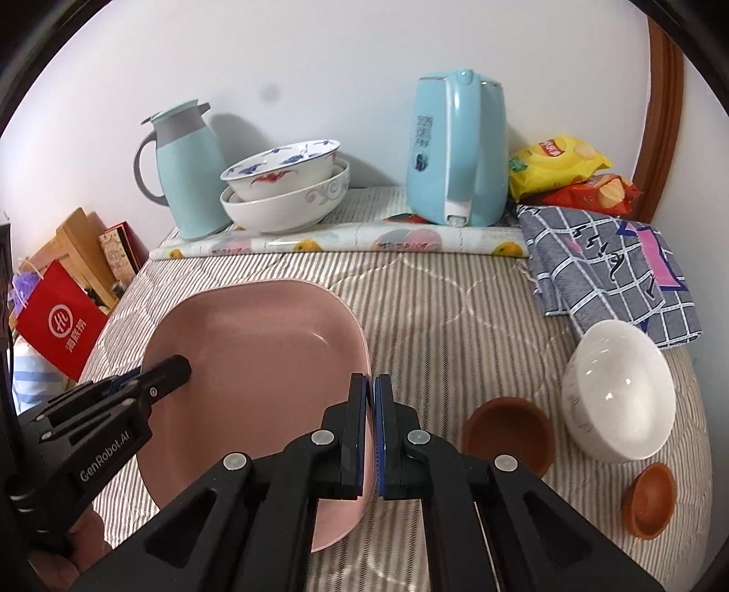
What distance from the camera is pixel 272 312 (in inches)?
6.77

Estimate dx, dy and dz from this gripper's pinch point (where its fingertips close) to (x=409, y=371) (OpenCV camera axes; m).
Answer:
(0.033, 0.016, 0.109)

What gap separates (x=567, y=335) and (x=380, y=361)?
197 millimetres

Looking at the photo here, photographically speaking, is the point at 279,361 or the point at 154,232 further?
the point at 154,232

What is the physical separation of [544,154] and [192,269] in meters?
0.571

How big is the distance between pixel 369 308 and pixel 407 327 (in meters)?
0.046

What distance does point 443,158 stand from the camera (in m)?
0.281

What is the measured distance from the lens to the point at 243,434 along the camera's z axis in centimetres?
15.0

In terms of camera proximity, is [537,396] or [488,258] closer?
[537,396]

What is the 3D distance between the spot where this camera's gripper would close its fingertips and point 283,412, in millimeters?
64

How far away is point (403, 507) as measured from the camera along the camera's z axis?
0.165 m

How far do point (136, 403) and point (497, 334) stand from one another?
0.935 ft

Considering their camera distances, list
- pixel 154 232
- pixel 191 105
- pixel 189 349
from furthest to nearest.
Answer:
1. pixel 154 232
2. pixel 191 105
3. pixel 189 349

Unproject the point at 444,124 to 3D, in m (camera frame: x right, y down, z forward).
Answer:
(0.083, -0.208, 0.255)

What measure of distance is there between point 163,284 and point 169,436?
33.4 cm

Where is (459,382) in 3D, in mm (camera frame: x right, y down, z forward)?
(75, 61, 225)

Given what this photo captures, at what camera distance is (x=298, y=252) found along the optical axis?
14.00 inches

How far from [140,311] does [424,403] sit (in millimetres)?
422

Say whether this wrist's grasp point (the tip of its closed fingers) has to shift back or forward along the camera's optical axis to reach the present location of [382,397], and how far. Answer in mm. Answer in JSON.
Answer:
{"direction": "back", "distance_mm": 31}

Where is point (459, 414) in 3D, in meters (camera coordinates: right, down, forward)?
(0.072, 0.084, 0.208)

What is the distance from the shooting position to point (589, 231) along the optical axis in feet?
0.813

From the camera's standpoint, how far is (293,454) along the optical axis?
68 millimetres

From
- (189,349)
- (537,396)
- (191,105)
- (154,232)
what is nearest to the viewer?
(189,349)

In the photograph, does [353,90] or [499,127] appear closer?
[499,127]

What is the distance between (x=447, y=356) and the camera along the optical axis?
0.795 feet

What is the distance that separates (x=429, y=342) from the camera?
0.254 m

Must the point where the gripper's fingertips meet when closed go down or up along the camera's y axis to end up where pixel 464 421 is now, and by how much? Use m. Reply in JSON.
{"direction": "down", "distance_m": 0.052}
